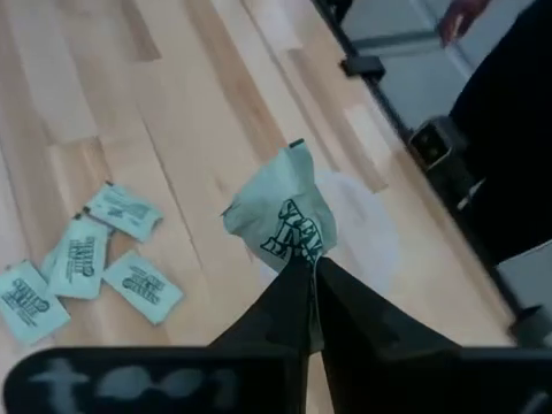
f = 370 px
Please, the length of the green packet at pixel (133, 277)? Answer in a sentence.
Answer:
My estimate is 60 millimetres.
With the gripper opened to 70 millimetres, will the green-and-white Stevia packet at pixel (121, 208) fit between the fingers? Yes or no?
Answer:
yes
what is distance between the green-and-white Stevia packet at pixel (121, 208) and the green packet at pixel (133, 277)
Tell me briefly.
Answer:
Roughly 64 millimetres in a straight line.
Need to know how long the green-and-white Stevia packet at pixel (121, 208) is before moving on. Answer in a sentence.
Answer:
It's 58 millimetres long.
